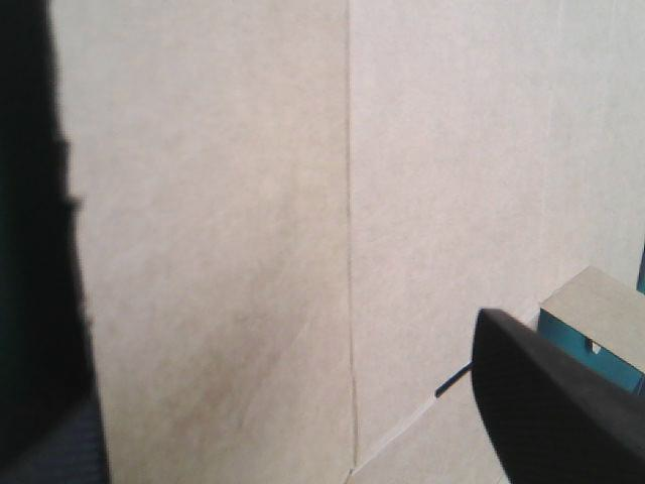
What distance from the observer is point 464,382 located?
281 mm

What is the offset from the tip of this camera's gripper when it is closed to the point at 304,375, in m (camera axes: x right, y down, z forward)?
(-0.007, 0.027, 0.064)

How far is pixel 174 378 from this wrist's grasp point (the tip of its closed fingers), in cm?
4.7

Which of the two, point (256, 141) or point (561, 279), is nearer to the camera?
point (256, 141)

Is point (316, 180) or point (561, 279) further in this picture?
point (561, 279)

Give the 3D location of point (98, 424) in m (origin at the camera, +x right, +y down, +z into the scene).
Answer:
(-0.037, 0.035, 0.085)

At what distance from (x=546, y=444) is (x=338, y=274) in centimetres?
10.4

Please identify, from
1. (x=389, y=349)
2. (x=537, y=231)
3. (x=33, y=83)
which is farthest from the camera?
(x=537, y=231)

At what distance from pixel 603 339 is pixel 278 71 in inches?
11.00

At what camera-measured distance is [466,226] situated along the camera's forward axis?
24.7 centimetres

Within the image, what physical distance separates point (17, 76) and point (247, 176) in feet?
0.201

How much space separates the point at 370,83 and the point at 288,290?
0.255ft

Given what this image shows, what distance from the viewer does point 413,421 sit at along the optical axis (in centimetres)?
25.0

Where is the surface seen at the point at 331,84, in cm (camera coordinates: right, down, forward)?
(0.4, -4.3, 16.1)

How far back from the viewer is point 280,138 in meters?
0.151

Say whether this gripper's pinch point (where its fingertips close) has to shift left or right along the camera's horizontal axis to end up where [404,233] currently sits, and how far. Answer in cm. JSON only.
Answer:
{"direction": "right", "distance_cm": 3.5}

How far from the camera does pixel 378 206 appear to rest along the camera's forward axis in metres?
0.193

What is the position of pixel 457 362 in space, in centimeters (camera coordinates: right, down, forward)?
(7.5, 7.9, 27.2)

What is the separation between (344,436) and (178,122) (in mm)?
149

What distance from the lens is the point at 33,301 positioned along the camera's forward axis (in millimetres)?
112

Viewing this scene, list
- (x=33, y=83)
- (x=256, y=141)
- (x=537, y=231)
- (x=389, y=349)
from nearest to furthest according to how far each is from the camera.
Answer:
(x=33, y=83) → (x=256, y=141) → (x=389, y=349) → (x=537, y=231)

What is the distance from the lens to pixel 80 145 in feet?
0.362

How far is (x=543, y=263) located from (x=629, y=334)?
66 millimetres

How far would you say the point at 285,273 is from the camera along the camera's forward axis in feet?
0.541

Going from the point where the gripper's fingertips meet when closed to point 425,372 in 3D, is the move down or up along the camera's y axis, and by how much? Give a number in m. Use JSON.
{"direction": "down", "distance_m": 0.046}

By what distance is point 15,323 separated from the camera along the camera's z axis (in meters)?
0.111

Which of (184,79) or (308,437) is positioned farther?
(308,437)
